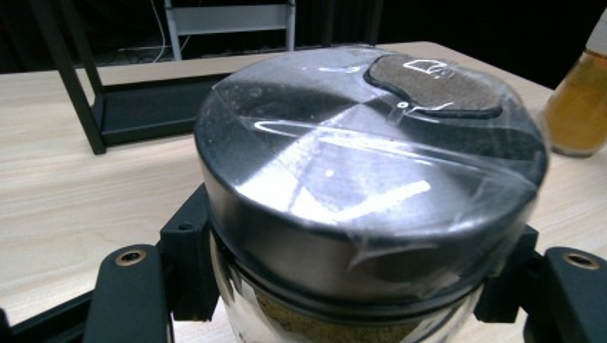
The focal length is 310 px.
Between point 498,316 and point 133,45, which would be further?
point 133,45

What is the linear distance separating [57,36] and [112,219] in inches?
5.75

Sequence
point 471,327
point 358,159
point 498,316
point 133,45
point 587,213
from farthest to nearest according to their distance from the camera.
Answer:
point 133,45 > point 587,213 > point 471,327 > point 498,316 > point 358,159

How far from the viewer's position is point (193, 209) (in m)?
0.082

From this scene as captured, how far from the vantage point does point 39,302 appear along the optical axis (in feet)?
0.557

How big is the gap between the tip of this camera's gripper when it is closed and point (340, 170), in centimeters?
6.0

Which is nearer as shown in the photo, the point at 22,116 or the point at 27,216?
the point at 27,216

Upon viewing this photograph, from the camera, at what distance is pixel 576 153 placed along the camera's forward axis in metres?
0.329

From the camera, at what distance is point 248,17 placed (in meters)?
2.053

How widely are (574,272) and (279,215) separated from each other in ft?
0.199

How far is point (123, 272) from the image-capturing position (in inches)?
2.47

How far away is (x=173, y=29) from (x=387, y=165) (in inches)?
84.92

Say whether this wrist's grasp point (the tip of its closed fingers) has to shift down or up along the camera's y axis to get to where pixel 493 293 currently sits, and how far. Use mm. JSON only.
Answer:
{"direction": "down", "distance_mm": 22}

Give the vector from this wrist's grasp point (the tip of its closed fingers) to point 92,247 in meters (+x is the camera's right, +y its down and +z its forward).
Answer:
(-0.146, 0.042, 0.086)

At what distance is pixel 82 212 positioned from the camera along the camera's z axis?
0.735ft

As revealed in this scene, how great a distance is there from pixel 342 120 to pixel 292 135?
11 millimetres

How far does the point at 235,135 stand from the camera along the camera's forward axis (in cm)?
6.1

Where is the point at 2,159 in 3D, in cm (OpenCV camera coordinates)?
(-26.2, -1.1, 26.9)

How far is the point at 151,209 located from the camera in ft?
0.759

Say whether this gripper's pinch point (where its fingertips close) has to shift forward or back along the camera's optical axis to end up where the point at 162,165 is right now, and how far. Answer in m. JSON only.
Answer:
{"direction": "forward", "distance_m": 0.163}

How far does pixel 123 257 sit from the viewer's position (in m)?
0.068

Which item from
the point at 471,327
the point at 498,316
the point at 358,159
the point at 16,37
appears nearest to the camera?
the point at 358,159

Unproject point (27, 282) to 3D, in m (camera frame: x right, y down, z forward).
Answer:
(-0.159, 0.064, 0.178)

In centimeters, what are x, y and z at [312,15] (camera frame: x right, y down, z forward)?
(7.4, -123.6, 243.2)

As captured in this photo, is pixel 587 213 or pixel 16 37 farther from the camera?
pixel 16 37

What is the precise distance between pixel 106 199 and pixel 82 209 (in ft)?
0.055

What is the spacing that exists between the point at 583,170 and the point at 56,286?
1.500 feet
